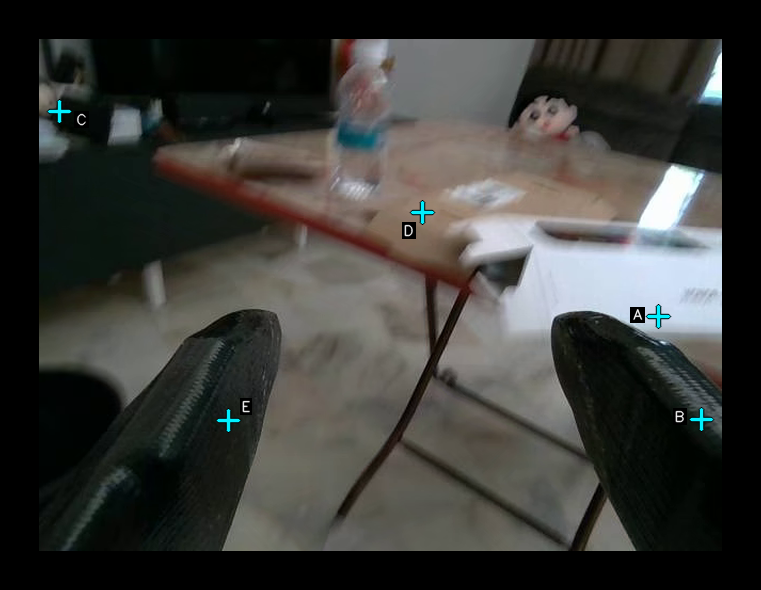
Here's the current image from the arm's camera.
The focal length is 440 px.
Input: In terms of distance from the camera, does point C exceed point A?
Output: yes
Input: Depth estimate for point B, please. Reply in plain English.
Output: That's 5.9 cm.
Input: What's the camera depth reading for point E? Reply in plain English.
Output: That's 6.9 cm.
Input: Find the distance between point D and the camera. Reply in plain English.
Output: The depth is 37.0 cm.
